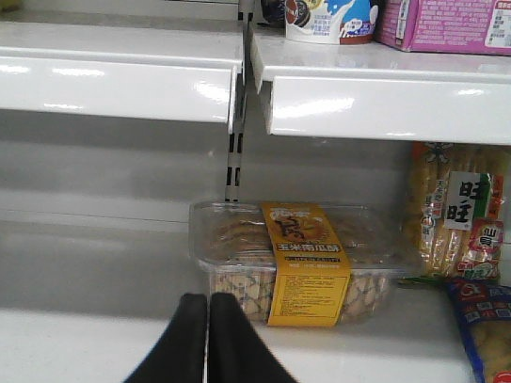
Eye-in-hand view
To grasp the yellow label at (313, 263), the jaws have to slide right.
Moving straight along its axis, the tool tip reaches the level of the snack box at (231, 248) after 33.9 cm.
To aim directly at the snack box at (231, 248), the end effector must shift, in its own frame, down.
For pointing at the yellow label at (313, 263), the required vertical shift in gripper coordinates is down.
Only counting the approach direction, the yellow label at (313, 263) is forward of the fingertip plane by 30.2 cm.
